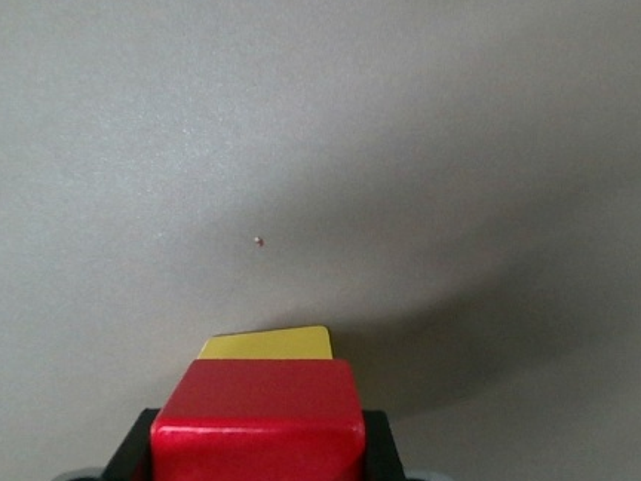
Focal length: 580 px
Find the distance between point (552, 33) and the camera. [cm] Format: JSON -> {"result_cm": 22.2}
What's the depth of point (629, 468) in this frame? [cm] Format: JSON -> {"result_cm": 24.8}
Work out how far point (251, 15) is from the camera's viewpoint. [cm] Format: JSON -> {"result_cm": 21.7}
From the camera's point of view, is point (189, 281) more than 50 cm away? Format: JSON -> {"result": false}
